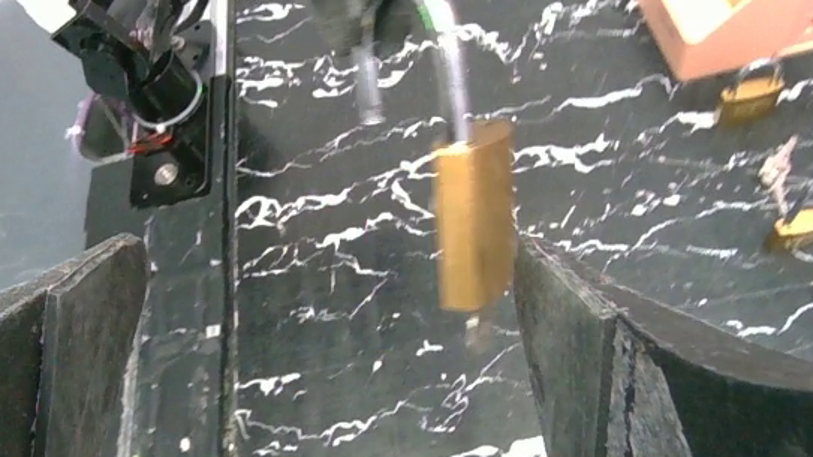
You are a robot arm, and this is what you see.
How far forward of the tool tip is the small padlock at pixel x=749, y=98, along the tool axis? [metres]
Close to 0.214 m.

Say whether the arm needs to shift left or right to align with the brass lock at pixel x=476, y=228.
Right, I think.

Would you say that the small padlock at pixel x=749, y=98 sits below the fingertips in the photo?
No.

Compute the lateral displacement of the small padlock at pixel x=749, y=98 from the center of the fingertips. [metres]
I'd say 0.259 m right.

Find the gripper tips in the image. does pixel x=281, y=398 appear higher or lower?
In the image, pixel x=281, y=398 appears lower than the gripper tips.

